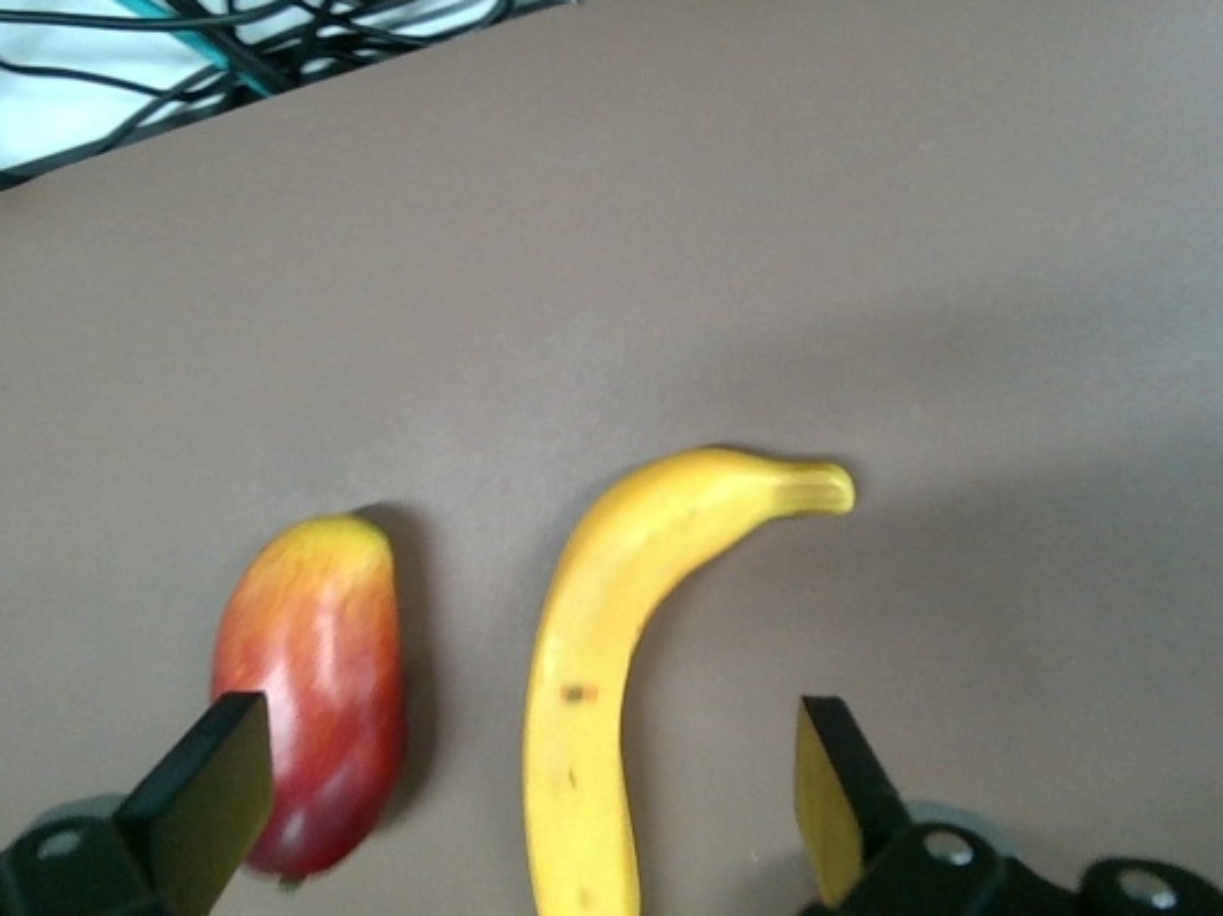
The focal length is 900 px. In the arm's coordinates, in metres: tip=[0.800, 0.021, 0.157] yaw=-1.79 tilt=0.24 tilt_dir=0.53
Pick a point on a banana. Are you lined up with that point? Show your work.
Banana: pixel (594, 697)
Going straight down, the gripper lands at: (619, 633)
Gap right in the image ≈ -0.008 m
Gap up in the image ≈ -0.019 m
Image right, in the arm's axes = (cos(yaw), sin(yaw)) = (cos(-1.79), sin(-1.79)) = (-0.217, -0.976)
Image up, in the arm's axes = (-sin(yaw), cos(yaw)) = (0.976, -0.217)
Move = gap right * image right + gap up * image up = -0.008 * (-0.217, -0.976) + (-0.019) * (0.976, -0.217) = (-0.017, 0.012) m
Target = tip + move = (0.800, 0.021) + (-0.017, 0.012) = (0.783, 0.033) m
Distance to move = sqrt((-0.017)^2 + 0.012^2) = 0.021 m
Lined up (within 0.02 m)? 0.021 >= 0.02, so no
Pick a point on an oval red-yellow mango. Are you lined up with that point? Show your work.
Oval red-yellow mango: pixel (319, 684)
Going straight down, the gripper lands at: (619, 633)
Gap right in the image ≈ -0.095 m
Gap up in the image ≈ -0.015 m
Image right, in the arm's axes = (cos(yaw), sin(yaw)) = (cos(-1.79), sin(-1.79)) = (-0.217, -0.976)
Image up, in the arm's axes = (-sin(yaw), cos(yaw)) = (0.976, -0.217)
Move = gap right * image right + gap up * image up = -0.095 * (-0.217, -0.976) + (-0.015) * (0.976, -0.217) = (0.006, 0.096) m
Target = tip + move = (0.800, 0.021) + (0.006, 0.096) = (0.806, 0.117) m
Distance to move = sqrt(0.006^2 + 0.096^2) = 0.096 m
Lined up (within 0.02 m)? 0.096 >= 0.02, so no
